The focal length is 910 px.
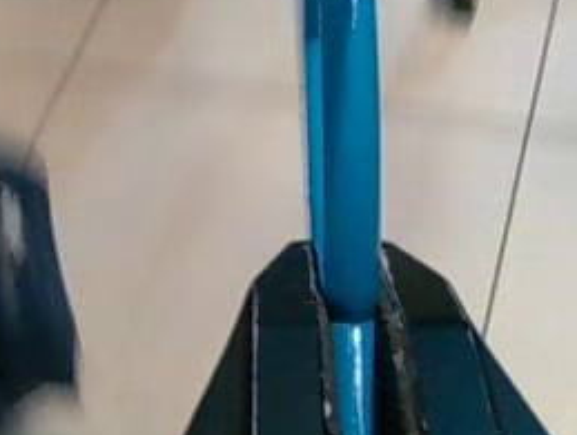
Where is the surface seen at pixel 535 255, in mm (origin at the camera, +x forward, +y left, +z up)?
(861, -232, -34)

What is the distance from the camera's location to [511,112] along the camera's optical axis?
36.73 inches

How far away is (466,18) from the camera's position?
1.001 metres

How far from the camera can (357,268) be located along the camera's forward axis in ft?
0.303

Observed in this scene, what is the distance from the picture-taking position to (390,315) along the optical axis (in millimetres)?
88

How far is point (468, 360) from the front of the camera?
0.083 meters

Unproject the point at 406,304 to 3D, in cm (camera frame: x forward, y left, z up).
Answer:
(8.8, -1.1, -0.8)

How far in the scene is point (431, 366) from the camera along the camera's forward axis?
82 mm

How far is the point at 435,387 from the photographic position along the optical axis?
0.080 meters

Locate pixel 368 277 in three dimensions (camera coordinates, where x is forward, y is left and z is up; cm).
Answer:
(9.3, -0.8, -0.6)

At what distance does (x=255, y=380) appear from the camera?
0.264 ft

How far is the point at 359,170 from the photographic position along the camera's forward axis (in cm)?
9.3
